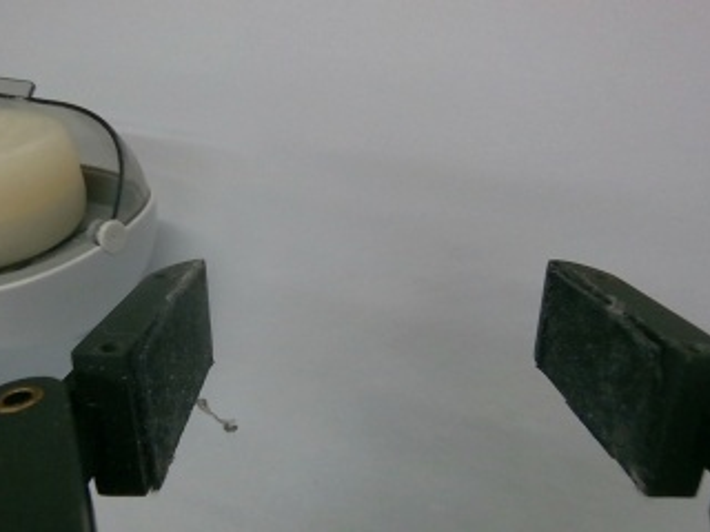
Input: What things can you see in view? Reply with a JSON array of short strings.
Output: ["white rounded container with a clear lid", "smooth cream-coloured object", "two black gripper jaws", "small twisted bit of debris", "plain pale surface"]
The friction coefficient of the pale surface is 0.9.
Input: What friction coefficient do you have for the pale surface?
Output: The pale surface's friction coefficient is 0.9.
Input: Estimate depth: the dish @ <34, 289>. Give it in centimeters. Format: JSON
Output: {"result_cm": 13.2}
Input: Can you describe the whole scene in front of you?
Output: My two dark gripper jaws are open over a mostly bare, pale surface. At the left edge is part of a white rounded container with a see-through lid and a smooth cream-coloured object inside. A small twisted bit of debris lies near the left jaw.
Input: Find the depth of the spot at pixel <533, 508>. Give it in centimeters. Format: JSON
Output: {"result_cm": 13.4}
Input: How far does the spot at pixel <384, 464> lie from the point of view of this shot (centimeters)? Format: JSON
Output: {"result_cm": 14.4}
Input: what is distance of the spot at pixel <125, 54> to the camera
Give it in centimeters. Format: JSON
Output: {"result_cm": 27.2}
